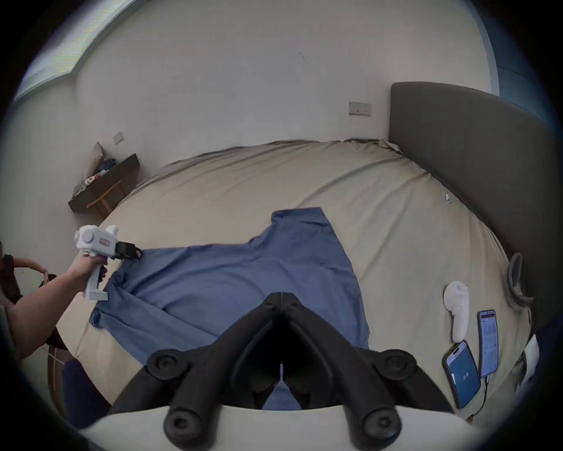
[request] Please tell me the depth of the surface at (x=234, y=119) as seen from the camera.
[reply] Around 101.8 centimeters.
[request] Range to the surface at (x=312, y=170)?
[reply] Around 68.7 centimeters.
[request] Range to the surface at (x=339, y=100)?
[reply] Around 90.0 centimeters.
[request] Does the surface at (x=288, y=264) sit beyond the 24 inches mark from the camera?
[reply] Nope.
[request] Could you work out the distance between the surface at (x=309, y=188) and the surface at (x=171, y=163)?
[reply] Around 134.0 centimeters.
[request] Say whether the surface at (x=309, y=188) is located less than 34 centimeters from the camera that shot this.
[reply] Nope.
